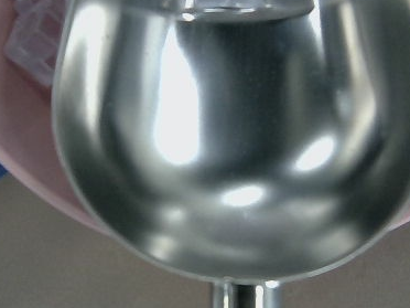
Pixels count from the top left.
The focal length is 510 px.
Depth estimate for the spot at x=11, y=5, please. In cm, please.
18.6
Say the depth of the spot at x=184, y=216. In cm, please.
12.8
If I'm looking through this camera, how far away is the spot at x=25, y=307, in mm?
258
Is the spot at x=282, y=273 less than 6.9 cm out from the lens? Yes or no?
No
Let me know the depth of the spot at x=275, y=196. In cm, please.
12.8
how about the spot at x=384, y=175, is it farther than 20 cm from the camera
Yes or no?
No
